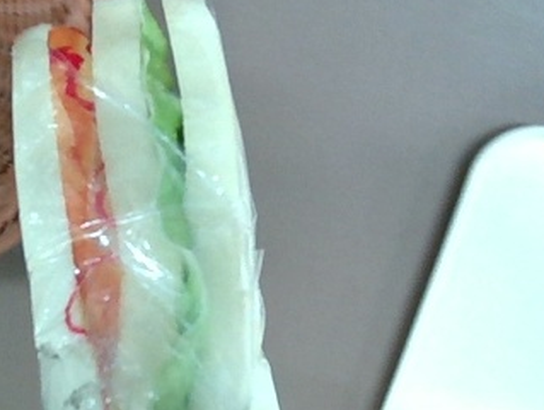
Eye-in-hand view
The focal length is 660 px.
[request] Does pixel (x=237, y=397) or pixel (x=275, y=304) sit farther from the camera?
[reply] pixel (x=275, y=304)
[request] Tell me: pixel (x=316, y=11) or the sandwich seen at (x=133, y=296), which is nearer the camera?
[reply] sandwich seen at (x=133, y=296)
[request] Find the distance between pixel (x=350, y=128) and the camera. Answer in cm. Round it. Digits only.
[reply] 38
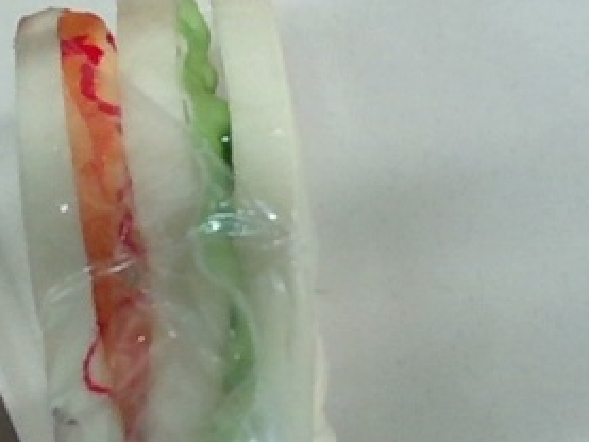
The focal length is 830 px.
[request] Does pixel (x=92, y=137) or pixel (x=300, y=134) sit farther from the camera?
[reply] pixel (x=300, y=134)
[request] Tell me: pixel (x=79, y=1) or the sandwich seen at (x=158, y=326), which is nearer the camera?
[reply] sandwich seen at (x=158, y=326)
[request] Find the distance between pixel (x=430, y=417) and the camera. Answer in cm. Round it. Digits only.
[reply] 25
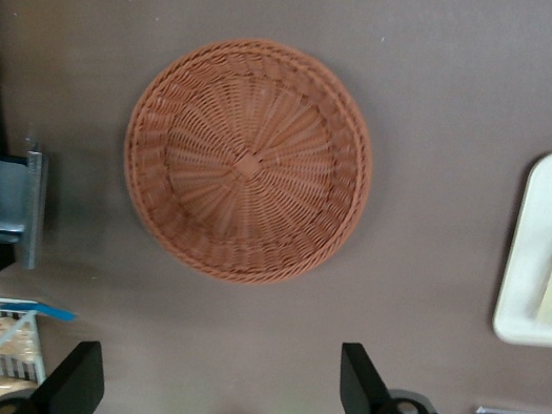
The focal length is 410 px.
[request] Does the bare basket seen at (x=247, y=159) or pixel (x=375, y=324) sit farther from the camera?
[reply] pixel (x=375, y=324)
[request] Tell me: pixel (x=248, y=120) or pixel (x=139, y=243), which is nearer the camera?
[reply] pixel (x=248, y=120)
[request] Find the distance between pixel (x=493, y=127) and the camera. Answer in cm. Round it. Digits only.
[reply] 50
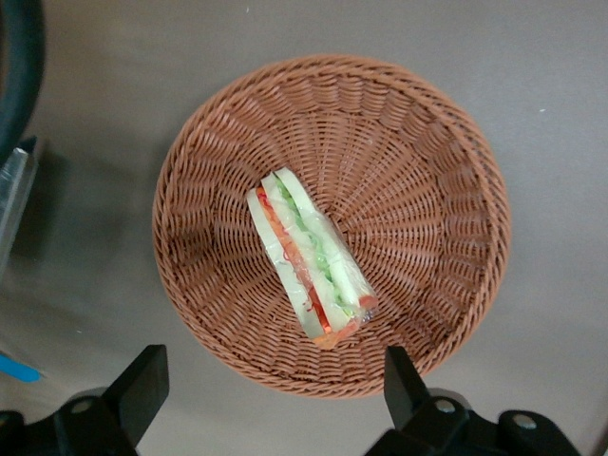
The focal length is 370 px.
[request] Does the sandwich seen at (x=310, y=269) or pixel (x=411, y=417) sit farther from the camera?
[reply] sandwich seen at (x=310, y=269)
[request] Tell me: pixel (x=503, y=380) or pixel (x=286, y=123), which is nearer the camera?
[reply] pixel (x=286, y=123)
[request] Find the distance between pixel (x=332, y=435) and the camera. Answer in cm. Round it. Digits only.
[reply] 42
